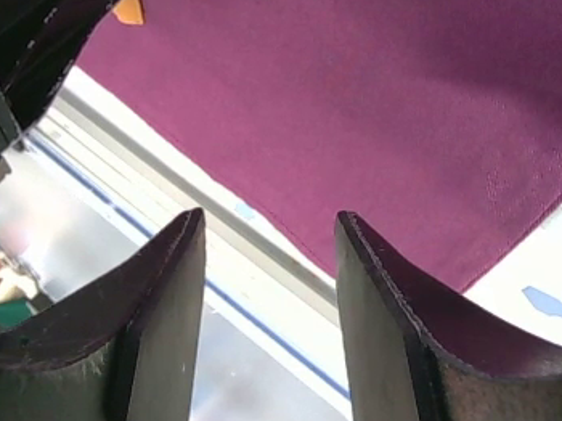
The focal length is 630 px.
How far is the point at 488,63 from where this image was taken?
0.494ft

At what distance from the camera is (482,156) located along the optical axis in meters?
0.17

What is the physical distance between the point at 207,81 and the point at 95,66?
86mm

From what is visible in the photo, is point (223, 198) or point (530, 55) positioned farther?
point (223, 198)

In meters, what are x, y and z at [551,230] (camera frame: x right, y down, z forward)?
(0.078, 0.006, 0.184)

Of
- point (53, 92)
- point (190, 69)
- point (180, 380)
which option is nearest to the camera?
point (180, 380)

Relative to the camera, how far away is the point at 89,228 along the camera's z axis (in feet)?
1.63

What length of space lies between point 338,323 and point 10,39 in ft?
0.69

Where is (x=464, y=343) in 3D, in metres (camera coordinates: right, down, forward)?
(0.021, 0.015, 0.075)

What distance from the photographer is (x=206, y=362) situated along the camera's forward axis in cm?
53.9

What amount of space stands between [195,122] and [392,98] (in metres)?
0.11

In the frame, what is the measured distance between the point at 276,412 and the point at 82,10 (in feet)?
1.24

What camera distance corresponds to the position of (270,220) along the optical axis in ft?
0.92

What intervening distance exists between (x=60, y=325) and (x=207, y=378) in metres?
0.52

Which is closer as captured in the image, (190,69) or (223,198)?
(190,69)

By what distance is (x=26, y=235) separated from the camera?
67.5 centimetres

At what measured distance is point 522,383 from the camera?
1.79 inches

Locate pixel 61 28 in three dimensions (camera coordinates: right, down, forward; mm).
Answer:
(-71, -59, 199)

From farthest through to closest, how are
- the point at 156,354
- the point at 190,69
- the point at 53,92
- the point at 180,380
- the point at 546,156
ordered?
the point at 190,69 → the point at 53,92 → the point at 546,156 → the point at 180,380 → the point at 156,354

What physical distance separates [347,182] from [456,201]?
0.04m

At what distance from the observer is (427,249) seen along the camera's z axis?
0.718 feet

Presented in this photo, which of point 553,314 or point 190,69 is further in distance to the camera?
point 190,69

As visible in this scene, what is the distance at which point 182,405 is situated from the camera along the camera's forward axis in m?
0.12
